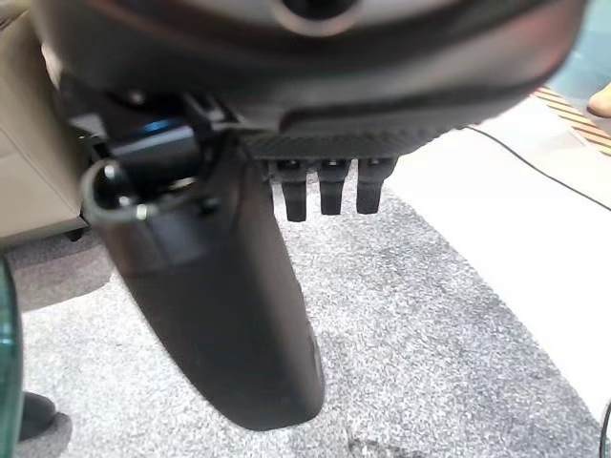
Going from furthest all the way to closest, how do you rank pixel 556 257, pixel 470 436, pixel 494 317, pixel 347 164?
pixel 556 257, pixel 494 317, pixel 470 436, pixel 347 164

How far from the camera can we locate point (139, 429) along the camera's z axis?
38.1 cm

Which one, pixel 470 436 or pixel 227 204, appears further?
pixel 470 436

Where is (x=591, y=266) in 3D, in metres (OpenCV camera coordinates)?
(0.516, 0.051, 0.510)

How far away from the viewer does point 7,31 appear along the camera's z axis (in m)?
0.421

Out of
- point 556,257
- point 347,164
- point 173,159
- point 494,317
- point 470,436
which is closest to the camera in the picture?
point 173,159

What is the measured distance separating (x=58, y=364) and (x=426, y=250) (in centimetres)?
63.9

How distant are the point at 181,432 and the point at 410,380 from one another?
0.316 meters

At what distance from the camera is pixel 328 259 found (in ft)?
1.781

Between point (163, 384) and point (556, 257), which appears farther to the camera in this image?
point (556, 257)

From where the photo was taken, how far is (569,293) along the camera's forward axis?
0.479 meters

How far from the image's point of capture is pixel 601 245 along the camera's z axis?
53.7 cm

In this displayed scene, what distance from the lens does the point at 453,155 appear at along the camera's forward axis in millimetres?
735

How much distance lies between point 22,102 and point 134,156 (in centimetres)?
58.4

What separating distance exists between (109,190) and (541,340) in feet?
1.877

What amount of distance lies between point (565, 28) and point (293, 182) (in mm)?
93

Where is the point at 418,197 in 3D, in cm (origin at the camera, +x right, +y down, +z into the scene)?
(25.7, -9.0, 64.0)

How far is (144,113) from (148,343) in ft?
1.593

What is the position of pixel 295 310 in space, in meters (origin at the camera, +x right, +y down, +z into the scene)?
(-0.002, 0.023, 0.090)

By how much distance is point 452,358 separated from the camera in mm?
426

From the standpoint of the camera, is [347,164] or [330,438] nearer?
[347,164]

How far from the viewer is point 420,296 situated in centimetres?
48.7

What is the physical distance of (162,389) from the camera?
16.15 inches
